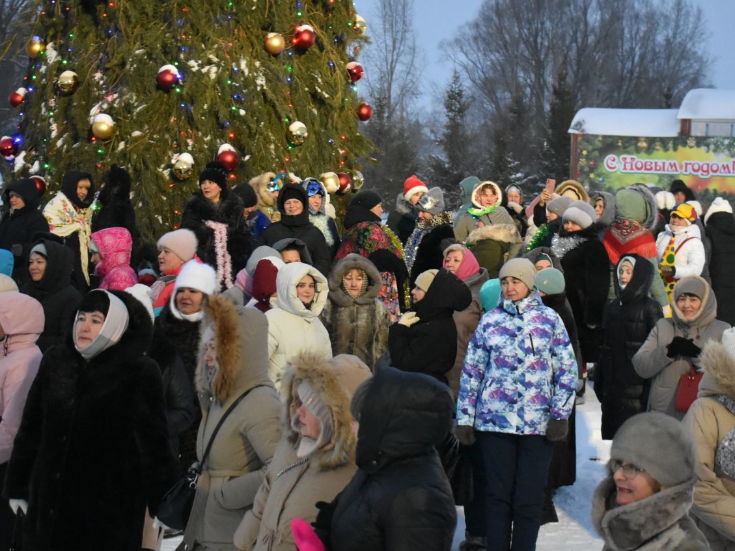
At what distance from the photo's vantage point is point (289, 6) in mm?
11814

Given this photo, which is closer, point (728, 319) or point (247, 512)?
point (247, 512)

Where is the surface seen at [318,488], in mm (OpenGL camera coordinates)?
(-157, -692, -3718)

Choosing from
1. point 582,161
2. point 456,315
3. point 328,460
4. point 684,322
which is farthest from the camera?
point 582,161

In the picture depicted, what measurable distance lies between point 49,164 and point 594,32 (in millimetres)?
64093

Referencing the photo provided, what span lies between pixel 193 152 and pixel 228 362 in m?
7.42

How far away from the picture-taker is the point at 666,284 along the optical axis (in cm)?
1034

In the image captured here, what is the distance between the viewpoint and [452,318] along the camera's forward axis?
6974 mm

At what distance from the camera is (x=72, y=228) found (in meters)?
9.69

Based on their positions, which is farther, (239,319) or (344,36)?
(344,36)

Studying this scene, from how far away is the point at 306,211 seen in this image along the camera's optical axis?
9.68 meters

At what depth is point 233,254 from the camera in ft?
30.1

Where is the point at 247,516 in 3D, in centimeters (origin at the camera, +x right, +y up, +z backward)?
(-41, -84, -399)

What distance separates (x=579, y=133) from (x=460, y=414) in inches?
1055

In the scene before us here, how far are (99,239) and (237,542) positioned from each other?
5.02 meters

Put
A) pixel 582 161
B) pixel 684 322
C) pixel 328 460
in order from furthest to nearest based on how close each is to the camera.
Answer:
pixel 582 161, pixel 684 322, pixel 328 460

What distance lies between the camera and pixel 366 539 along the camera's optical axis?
3.32 metres

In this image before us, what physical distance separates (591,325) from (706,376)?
399cm

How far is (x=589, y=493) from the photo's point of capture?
831cm

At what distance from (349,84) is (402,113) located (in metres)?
42.5

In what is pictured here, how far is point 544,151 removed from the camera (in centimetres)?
4569

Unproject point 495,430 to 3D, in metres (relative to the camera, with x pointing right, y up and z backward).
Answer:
(0.72, -0.87, -6.39)

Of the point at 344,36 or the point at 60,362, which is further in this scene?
the point at 344,36
